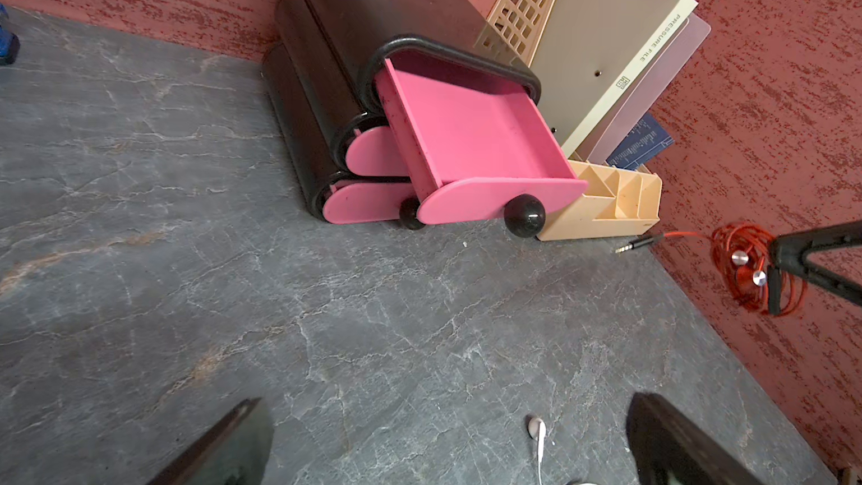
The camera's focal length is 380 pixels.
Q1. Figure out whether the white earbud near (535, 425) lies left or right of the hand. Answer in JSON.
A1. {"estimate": "right"}

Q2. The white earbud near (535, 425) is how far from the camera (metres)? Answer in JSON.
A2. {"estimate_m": 0.321}

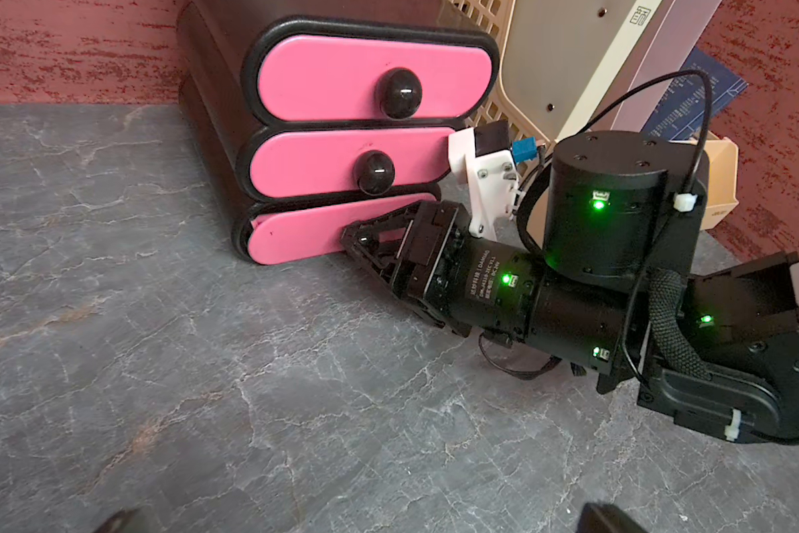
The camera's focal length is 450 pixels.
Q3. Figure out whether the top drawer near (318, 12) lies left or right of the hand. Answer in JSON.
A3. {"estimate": "left"}

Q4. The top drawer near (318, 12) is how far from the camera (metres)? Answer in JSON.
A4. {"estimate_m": 0.258}

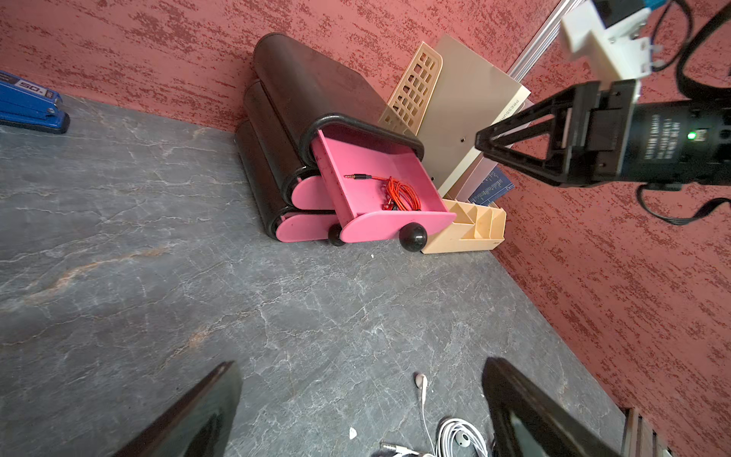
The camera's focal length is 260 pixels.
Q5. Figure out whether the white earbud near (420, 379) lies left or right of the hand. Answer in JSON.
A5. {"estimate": "right"}

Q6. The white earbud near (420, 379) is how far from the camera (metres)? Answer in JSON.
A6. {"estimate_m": 0.321}

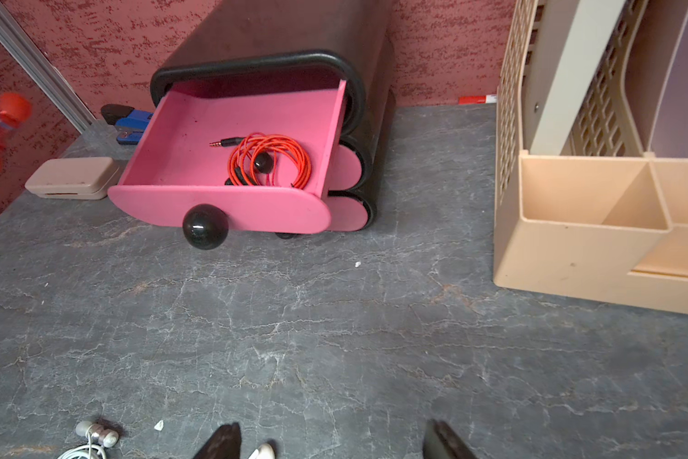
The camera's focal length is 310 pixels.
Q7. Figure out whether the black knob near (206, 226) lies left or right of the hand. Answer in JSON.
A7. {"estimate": "left"}

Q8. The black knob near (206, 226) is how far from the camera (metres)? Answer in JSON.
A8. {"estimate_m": 0.209}

